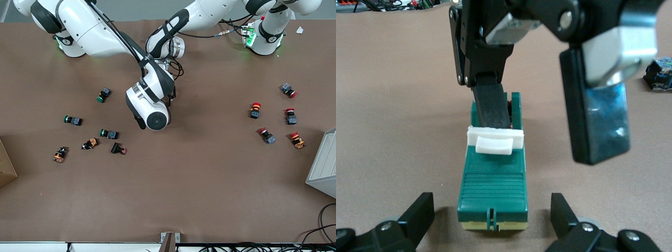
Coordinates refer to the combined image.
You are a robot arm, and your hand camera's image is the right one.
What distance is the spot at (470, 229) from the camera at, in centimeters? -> The spot at (470, 229) sits about 14.2cm away.
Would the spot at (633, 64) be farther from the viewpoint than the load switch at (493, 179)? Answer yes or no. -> No.
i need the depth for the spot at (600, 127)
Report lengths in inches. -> It's about 3.4in away.
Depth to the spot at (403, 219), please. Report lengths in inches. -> The camera is 4.5in from the spot at (403, 219).
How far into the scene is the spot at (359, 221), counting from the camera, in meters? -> I'd estimate 0.148m.
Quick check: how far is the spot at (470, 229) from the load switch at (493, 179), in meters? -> It comes to 0.040m.
